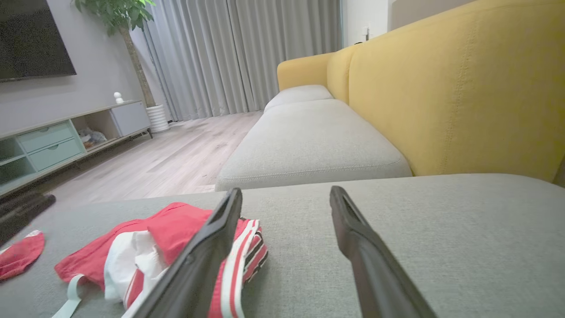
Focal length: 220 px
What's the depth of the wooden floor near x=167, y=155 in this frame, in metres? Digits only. 2.09
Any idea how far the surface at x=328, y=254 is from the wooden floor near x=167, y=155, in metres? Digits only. 2.19
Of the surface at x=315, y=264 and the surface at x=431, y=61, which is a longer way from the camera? surface at x=431, y=61
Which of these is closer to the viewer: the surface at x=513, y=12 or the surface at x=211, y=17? surface at x=513, y=12
